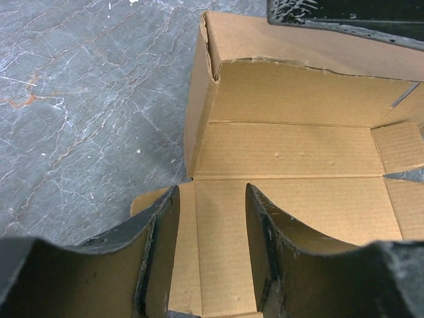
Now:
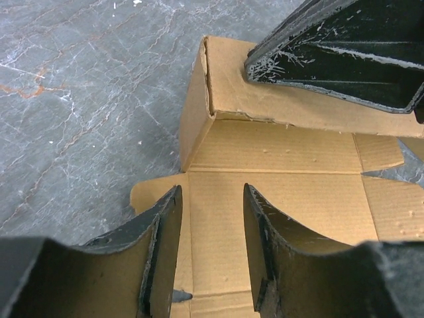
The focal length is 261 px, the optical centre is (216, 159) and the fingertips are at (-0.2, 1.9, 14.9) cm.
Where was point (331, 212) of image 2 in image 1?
[352, 220]
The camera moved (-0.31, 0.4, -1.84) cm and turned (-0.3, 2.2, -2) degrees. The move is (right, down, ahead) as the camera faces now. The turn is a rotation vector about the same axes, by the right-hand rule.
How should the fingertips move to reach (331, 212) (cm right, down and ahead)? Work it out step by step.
Match in image 1: (352, 220)
Lens distortion: small
Without the rotation = (352, 220) rotated by (0.3, -2.2, 2) degrees = (337, 222)
Parallax in y = 222 - 212 = 10 px
Pixels from centre = 222 - 159 = 63 px
Depth = (focal length * move down - pixels from centre * move ahead) / parallax = (261 * 0.4 - 63 * (-1.84)) / 10 = (104.4 - (-115.92)) / 10 = 220.32 / 10 = 22.0 cm
Right of the camera = (x - centre x) * depth / focal length = (331 - 216) * 22.0 / 261 = 9.7 cm
Down from the camera = (y - centre y) * depth / focal length = (212 - 159) * 22.0 / 261 = 4.5 cm
Offset = (right, down, depth) - fingertips = (9.7, 4.5, 22.0) - (-0.2, 1.9, 14.9) = (9.9, 2.6, 7.1) cm
If I closed now, would that point be between the fingertips? no
